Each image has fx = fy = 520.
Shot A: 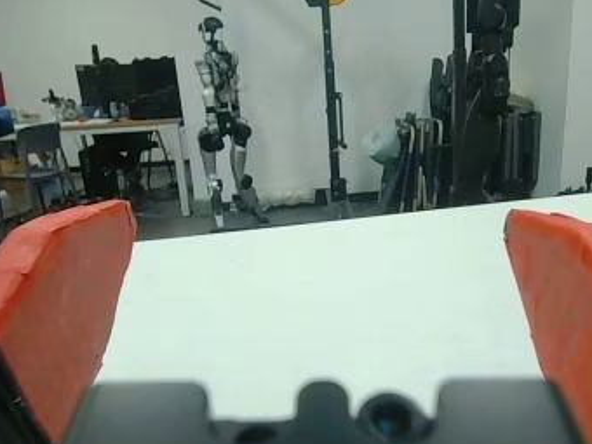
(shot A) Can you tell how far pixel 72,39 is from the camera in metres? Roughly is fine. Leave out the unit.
3.6
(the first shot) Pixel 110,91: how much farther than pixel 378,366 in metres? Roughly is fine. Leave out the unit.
2.6
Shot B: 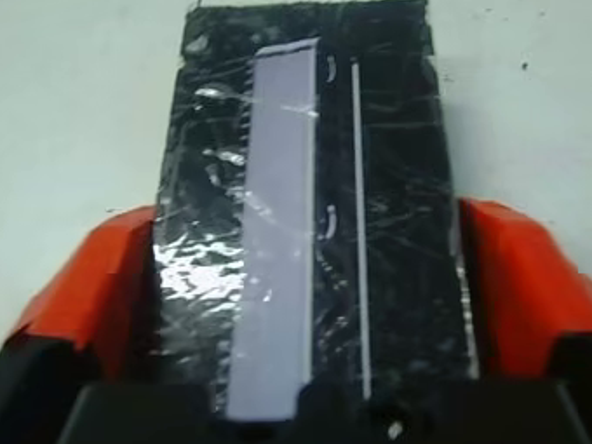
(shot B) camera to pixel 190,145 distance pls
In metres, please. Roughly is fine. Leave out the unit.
0.1
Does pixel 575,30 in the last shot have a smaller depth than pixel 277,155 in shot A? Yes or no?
yes
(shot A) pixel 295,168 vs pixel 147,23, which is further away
pixel 147,23
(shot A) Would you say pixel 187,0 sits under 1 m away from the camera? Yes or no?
no
